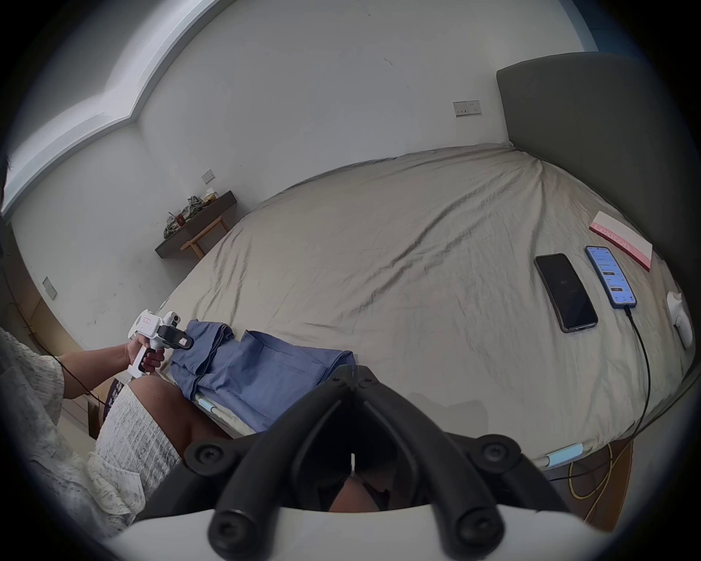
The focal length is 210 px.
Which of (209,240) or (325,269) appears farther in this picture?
(209,240)

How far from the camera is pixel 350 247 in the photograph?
51.9cm

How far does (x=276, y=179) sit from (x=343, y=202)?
1018 mm

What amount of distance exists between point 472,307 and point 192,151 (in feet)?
7.775

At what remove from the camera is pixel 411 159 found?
3.362ft

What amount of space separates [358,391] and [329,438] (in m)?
0.022

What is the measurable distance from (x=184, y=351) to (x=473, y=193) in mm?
920

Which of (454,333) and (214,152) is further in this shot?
(214,152)

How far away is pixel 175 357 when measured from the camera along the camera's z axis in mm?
402

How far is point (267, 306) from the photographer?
460mm

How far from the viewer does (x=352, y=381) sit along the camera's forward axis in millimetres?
83

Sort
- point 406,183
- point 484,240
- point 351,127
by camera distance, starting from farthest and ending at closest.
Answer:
point 351,127
point 406,183
point 484,240

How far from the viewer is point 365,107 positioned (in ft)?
3.294

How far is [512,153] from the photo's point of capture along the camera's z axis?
712 millimetres

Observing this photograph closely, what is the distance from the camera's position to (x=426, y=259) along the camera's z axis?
0.390 meters

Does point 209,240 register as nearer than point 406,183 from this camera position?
No

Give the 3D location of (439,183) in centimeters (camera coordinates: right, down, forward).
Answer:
(32.1, -34.7, 64.4)

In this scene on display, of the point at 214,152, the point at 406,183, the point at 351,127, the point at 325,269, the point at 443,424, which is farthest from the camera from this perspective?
the point at 214,152

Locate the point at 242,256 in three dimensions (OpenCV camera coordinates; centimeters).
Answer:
(-43.3, -9.6, 77.1)

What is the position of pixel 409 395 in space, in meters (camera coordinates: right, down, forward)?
(0.074, 0.141, 0.225)

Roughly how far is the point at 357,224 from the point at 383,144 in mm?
934

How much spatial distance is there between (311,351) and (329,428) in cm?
24.4

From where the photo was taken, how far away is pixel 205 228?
4.333ft
